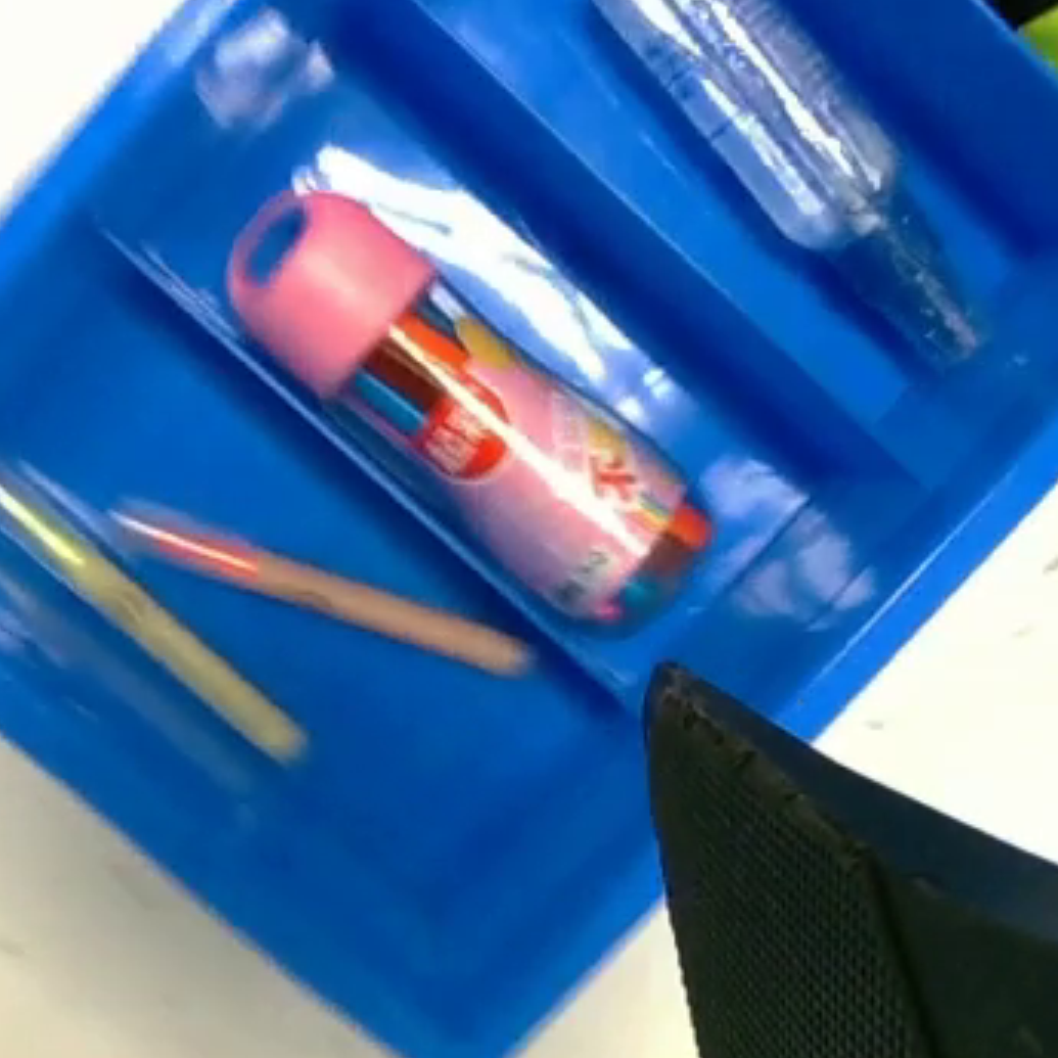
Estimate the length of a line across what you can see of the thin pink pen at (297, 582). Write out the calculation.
Real span ≈ 12.2 cm
Edge pixels: (114, 515), (529, 667)
Span in pixels = √((529 − 114)² + (667 − 515)²) = 442 px
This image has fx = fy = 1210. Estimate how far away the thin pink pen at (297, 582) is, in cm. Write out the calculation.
Distance from the camera = focal length × real span / span in pixels = 1210 × 12.2 / 442 = 33.4 cm
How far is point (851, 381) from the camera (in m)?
0.33
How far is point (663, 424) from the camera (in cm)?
32.8
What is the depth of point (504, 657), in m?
0.33
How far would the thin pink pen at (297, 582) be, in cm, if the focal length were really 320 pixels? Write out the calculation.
Distance from the camera = focal length × real span / span in pixels = 320 × 12.2 / 442 = 8.8 cm
